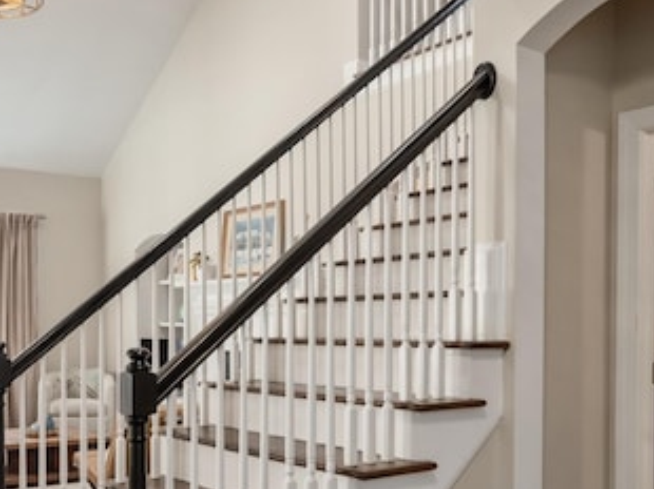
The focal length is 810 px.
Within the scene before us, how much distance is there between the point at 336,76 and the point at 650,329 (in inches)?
126

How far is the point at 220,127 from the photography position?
7204 mm

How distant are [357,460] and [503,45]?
156cm

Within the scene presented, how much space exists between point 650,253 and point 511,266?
785 mm

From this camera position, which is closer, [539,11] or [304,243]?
[304,243]

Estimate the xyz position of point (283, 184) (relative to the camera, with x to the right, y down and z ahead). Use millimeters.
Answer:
(-320, -416, 5889)

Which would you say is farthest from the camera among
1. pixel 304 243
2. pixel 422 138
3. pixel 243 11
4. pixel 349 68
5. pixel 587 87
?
pixel 243 11

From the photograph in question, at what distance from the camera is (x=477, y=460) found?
285 cm

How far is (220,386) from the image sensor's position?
222 cm

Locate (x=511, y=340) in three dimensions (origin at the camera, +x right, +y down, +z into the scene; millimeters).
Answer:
(637, 345, 2971)

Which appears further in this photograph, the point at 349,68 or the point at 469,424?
the point at 349,68

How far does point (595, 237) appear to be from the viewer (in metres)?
3.46

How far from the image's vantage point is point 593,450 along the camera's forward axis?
338 cm

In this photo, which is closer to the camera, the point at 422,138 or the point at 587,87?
the point at 422,138

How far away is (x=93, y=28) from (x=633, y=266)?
5.33 metres

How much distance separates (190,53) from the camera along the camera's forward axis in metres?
7.59

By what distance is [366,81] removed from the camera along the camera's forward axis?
3.76 meters

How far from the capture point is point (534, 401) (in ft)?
9.84

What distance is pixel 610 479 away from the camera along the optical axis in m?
3.41

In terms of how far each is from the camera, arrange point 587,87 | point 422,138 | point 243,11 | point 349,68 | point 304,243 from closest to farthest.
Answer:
point 304,243 < point 422,138 < point 587,87 < point 349,68 < point 243,11

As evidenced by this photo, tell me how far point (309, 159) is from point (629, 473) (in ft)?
8.79

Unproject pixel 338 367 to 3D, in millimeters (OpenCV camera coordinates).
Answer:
(43, 496, 3270)

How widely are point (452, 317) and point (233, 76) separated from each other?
4.58 meters
